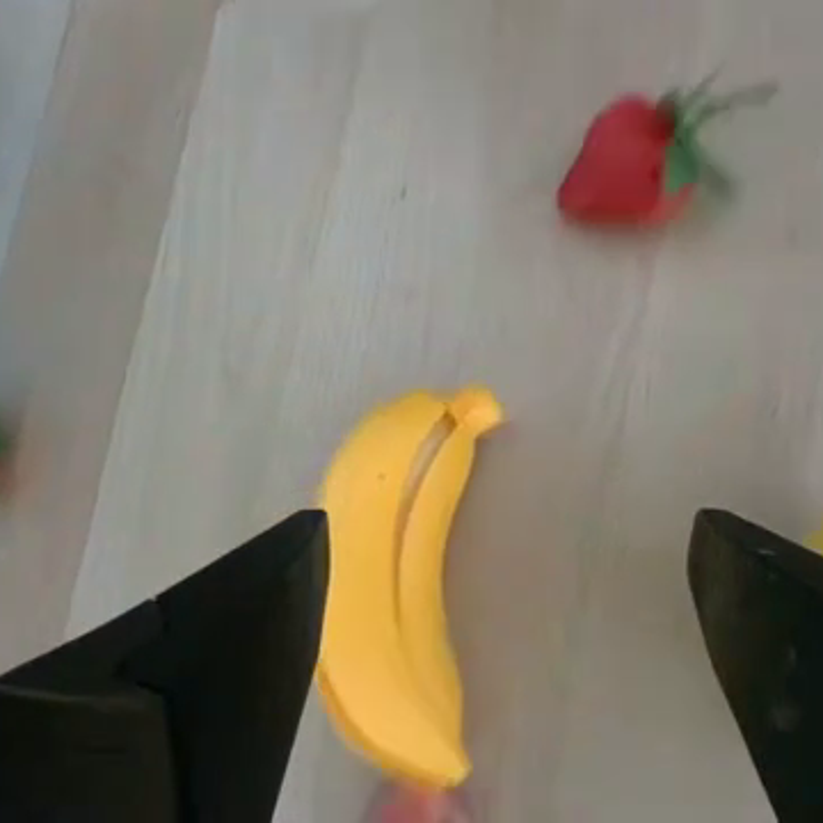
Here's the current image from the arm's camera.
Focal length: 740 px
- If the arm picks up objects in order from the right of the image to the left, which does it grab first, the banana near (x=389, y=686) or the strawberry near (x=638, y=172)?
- the strawberry
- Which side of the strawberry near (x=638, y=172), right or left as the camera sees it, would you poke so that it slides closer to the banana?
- right
